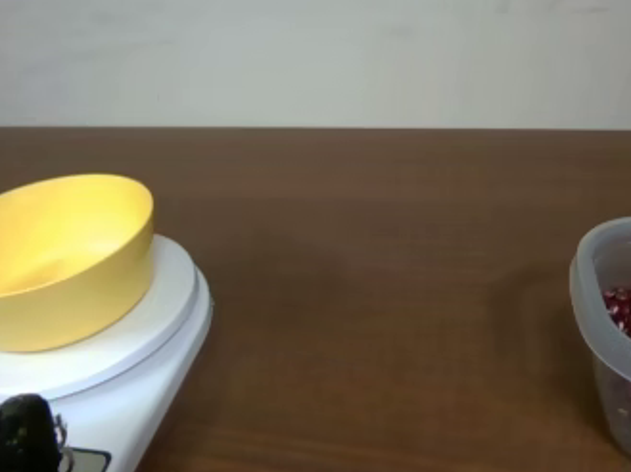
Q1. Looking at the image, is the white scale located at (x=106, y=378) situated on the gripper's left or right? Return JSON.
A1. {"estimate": "left"}

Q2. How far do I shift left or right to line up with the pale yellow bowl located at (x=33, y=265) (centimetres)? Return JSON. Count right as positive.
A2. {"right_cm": -19.7}

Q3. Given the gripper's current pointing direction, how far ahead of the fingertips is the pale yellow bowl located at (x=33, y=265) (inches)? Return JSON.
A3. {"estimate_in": 9.8}

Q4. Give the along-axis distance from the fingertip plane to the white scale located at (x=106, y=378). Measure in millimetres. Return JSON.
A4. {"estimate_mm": 169}

